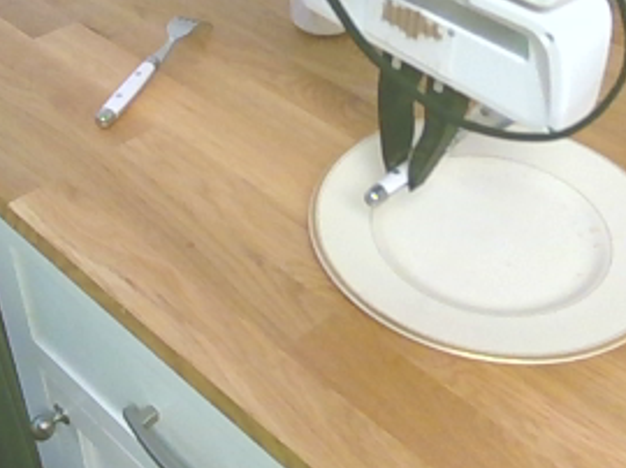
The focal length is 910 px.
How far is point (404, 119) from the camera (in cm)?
57.5
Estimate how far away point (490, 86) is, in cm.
50.0
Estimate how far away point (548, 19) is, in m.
0.445
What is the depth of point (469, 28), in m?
0.493
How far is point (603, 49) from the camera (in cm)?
47.1
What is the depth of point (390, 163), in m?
0.601
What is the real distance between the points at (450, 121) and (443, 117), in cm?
1.6
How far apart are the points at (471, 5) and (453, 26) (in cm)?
1.7
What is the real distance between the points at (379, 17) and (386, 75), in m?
0.043
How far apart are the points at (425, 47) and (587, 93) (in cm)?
9.4
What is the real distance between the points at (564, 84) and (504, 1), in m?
0.052
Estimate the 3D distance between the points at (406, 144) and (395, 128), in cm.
1.8
